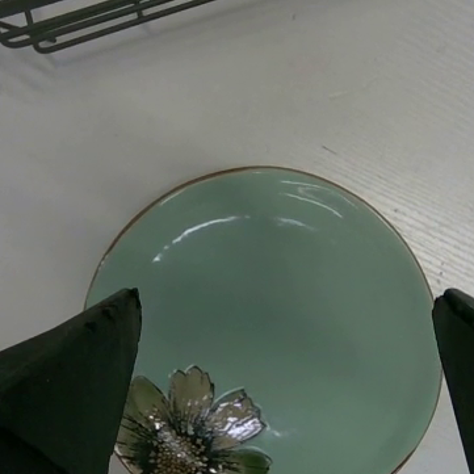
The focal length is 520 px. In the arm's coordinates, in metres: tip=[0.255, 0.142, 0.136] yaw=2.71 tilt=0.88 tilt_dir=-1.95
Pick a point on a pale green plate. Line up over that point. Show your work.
Pale green plate: at (279, 286)
Where the gripper would land: (306, 268)
Gap right in the picture ≈ -0.015 m
Gap up in the picture ≈ -0.010 m
Picture right, in the arm's axes = (cos(yaw), sin(yaw)) = (cos(2.71), sin(2.71)) = (-0.908, 0.418)
Picture up, in the arm's axes = (-sin(yaw), cos(yaw)) = (-0.418, -0.908)
Move = gap right × picture right + gap up × picture up = -0.015 × (-0.908, 0.418) + (-0.010) × (-0.418, -0.908) = (0.018, 0.003) m
New position = tip + move = (0.255, 0.142) + (0.018, 0.003) = (0.273, 0.145) m
Distance to move = √(0.018² + 0.003²) = 0.018 m
Lined up to begin with (within 0.02 m)? 0.018 < 0.02, so yes
